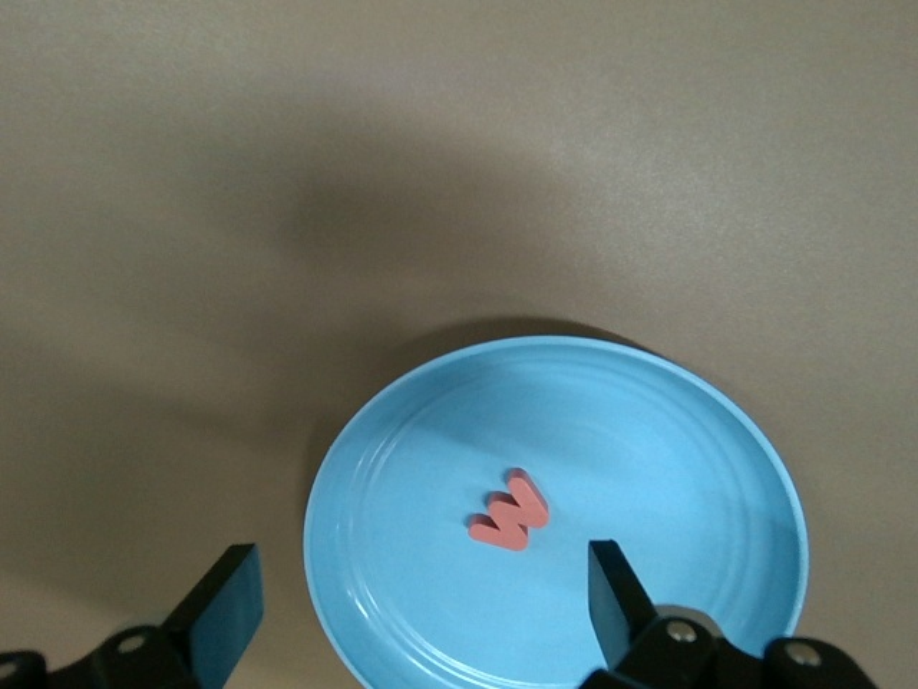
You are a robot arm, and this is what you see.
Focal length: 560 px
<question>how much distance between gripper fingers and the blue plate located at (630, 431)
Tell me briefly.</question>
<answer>My estimate: 3.9 inches.</answer>
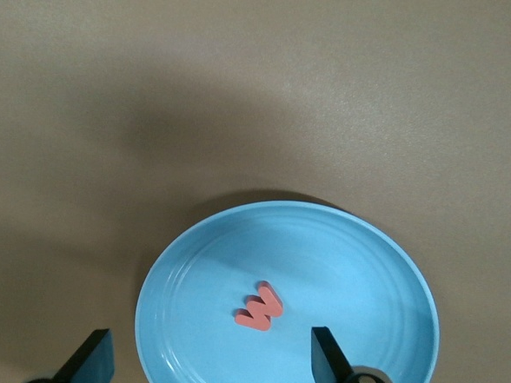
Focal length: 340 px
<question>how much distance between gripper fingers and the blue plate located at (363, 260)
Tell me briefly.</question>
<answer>My estimate: 4.3 inches.</answer>
